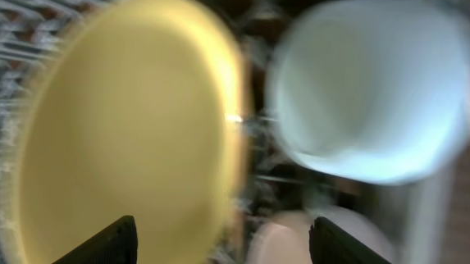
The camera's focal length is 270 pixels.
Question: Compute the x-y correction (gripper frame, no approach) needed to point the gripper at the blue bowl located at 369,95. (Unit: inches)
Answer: right by 2.9, up by 1.3

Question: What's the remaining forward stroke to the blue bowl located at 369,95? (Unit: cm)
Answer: 5.8

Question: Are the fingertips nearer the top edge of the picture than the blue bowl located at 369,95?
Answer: no

